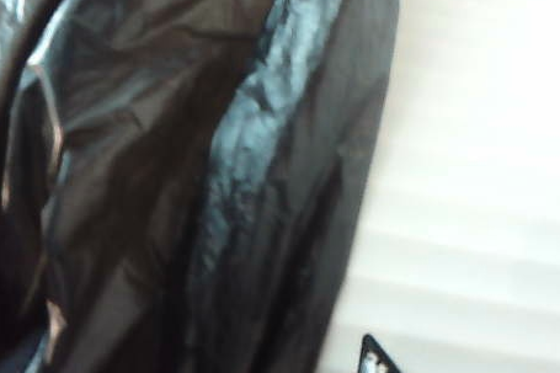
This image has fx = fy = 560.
claw tip to the black garbage bag seen at <116, 212> distance (cm) = 3
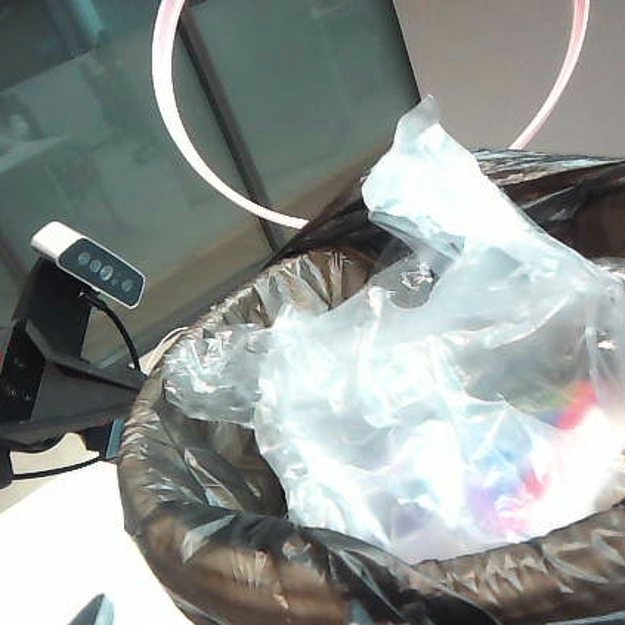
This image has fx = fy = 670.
claw tip to the black garbage bag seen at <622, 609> distance (cm) = 9
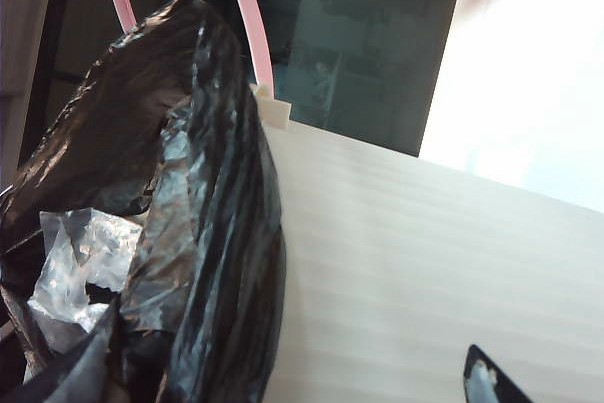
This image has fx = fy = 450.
claw tip to the black garbage bag seen at <121, 143> distance (cm) = 23
